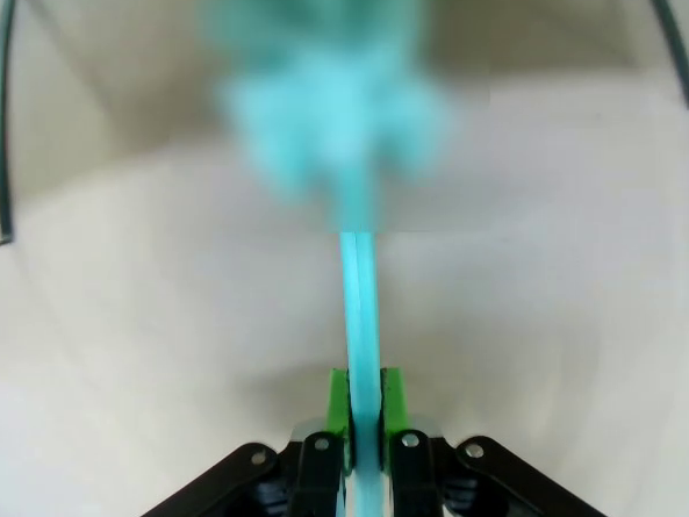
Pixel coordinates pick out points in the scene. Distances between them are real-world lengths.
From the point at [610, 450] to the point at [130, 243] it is 27 cm.
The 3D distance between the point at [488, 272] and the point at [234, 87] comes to 14 cm.
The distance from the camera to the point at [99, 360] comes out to 20 cm.
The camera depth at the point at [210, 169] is 18 cm.
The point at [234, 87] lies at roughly 18 cm from the camera.
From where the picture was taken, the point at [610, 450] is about 18 cm away.
